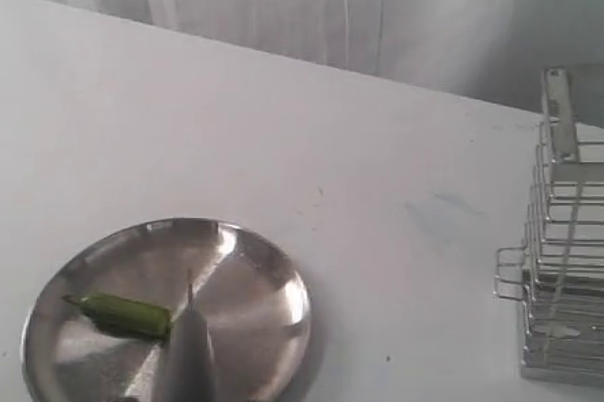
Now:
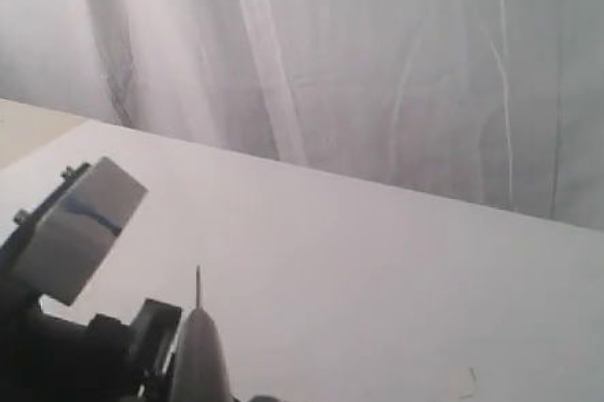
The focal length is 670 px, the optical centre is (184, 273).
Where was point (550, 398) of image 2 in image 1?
[371, 201]
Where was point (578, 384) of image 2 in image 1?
[390, 191]
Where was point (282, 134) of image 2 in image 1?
out of view
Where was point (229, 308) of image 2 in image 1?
[130, 153]
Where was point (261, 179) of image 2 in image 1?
[142, 41]
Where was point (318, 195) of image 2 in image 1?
[194, 56]
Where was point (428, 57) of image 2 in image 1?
out of view
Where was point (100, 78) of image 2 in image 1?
out of view
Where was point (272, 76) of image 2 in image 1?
out of view
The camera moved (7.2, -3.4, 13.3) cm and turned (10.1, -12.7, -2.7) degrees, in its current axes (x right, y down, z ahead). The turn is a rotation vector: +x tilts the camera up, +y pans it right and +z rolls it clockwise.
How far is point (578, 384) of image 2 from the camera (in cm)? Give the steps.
Match in image 1: (390, 191)
Lens distortion: small
Without the rotation = (390, 191) rotated by (-10.1, 12.7, 2.7) degrees = (567, 322)
Shift in y = 322 - 384 = -62 px
Pixels from centre = 322 - 273 = 49 px
Depth = (focal length * move down - pixels from centre * move ahead) / shift = (670 * (-3.4) - 49 * 13.3) / (-62) = (-2278 - 651.7) / (-62) = -2929.7 / (-62) = 47.3 cm
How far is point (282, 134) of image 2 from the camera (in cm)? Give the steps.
Match in image 1: out of view, so can't triangulate
Estimated depth ~ 94.6 cm
